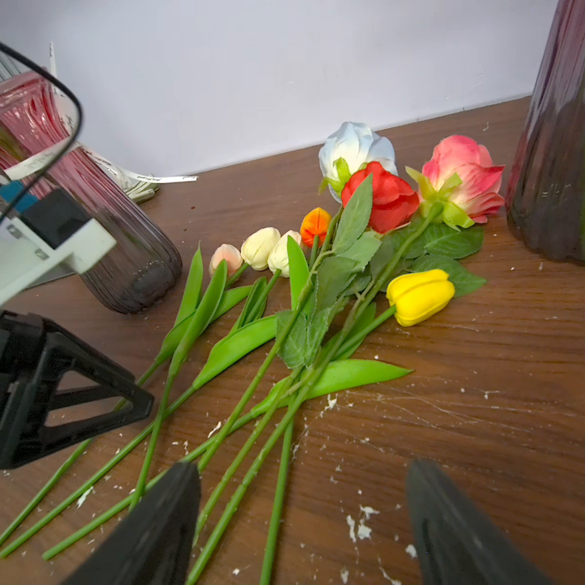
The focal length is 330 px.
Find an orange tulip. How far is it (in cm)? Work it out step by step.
Position in the image: (314, 224)
Edges: (307, 248), (321, 208)
Apparent size = √((321 - 307)² + (248 - 208)²) = 42 px
True size ≈ 4.4 cm
Distance = focal length × true size / apparent size = 330 × 4.4 / 42 = 34.6 cm
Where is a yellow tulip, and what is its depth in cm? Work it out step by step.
Position in the image: (419, 293)
Edges: (395, 306), (448, 279)
Apparent size = √((448 - 395)² + (306 - 279)²) = 59 px
True size ≈ 4.2 cm
Distance = focal length × true size / apparent size = 330 × 4.2 / 59 = 23.5 cm
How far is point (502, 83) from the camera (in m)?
0.424
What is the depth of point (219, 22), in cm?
49.1
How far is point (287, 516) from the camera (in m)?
0.190
